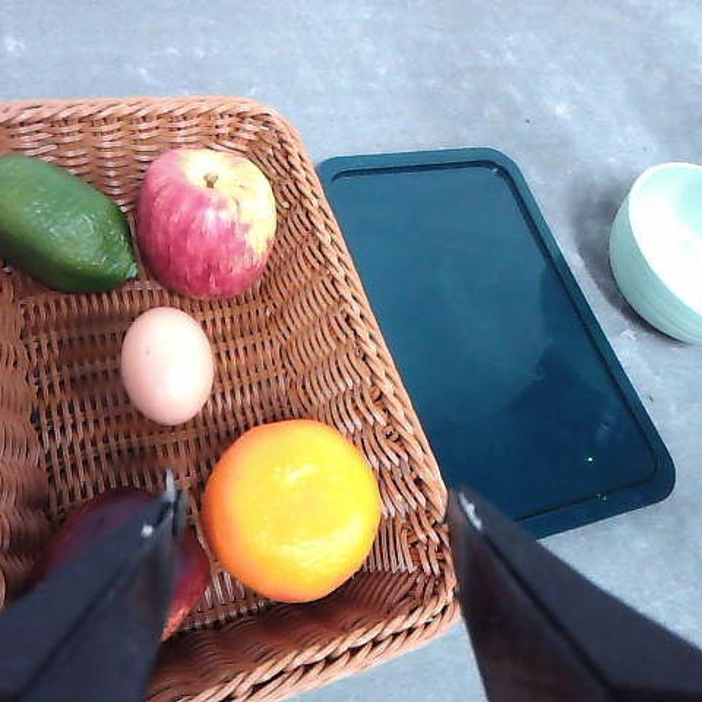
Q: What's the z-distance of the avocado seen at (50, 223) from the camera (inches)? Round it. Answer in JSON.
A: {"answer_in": 12}
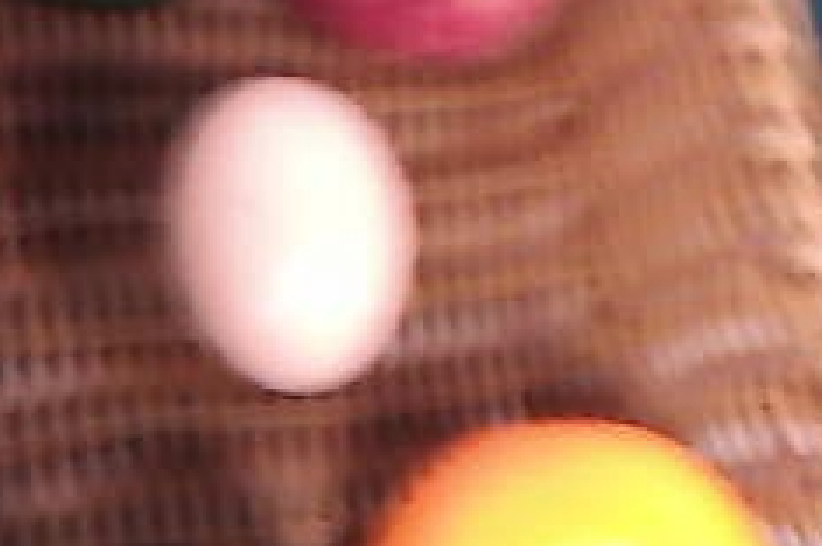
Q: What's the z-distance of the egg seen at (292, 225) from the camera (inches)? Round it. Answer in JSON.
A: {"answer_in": 11}
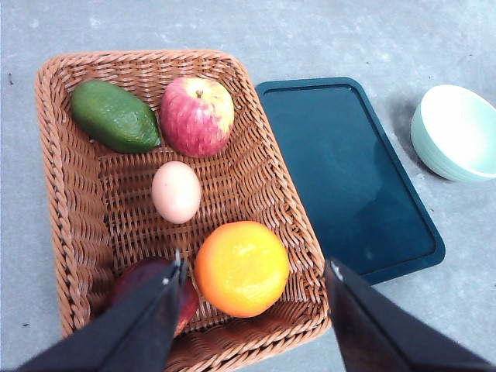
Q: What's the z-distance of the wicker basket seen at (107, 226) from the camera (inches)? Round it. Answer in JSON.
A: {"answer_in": 13}
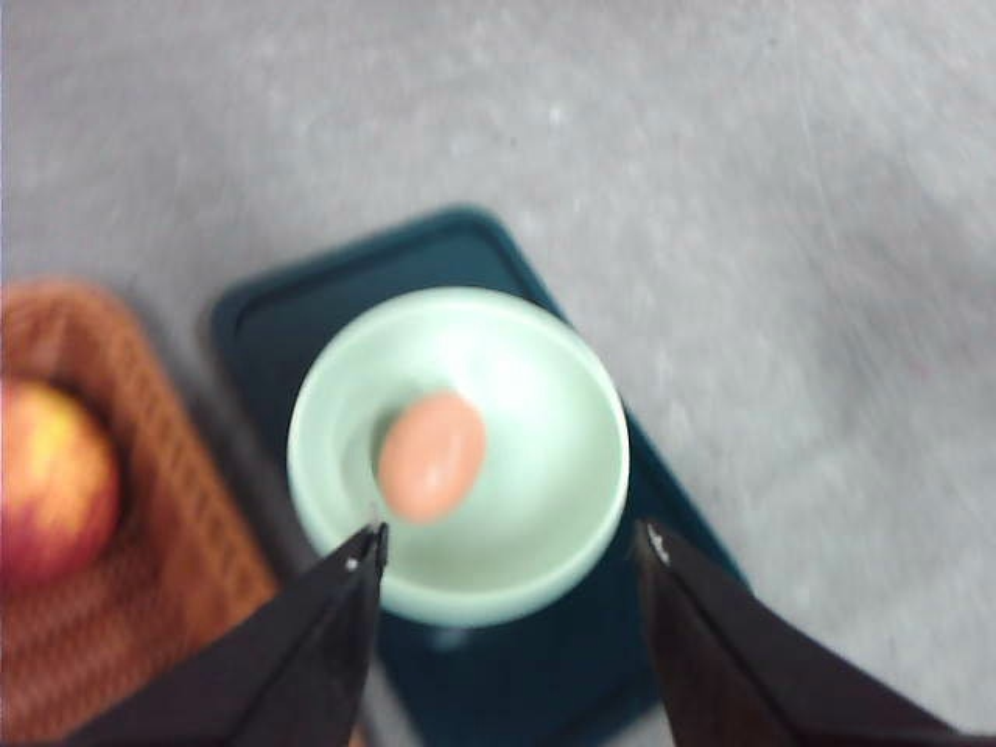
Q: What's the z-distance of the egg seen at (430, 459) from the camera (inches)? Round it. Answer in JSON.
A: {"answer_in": 13}
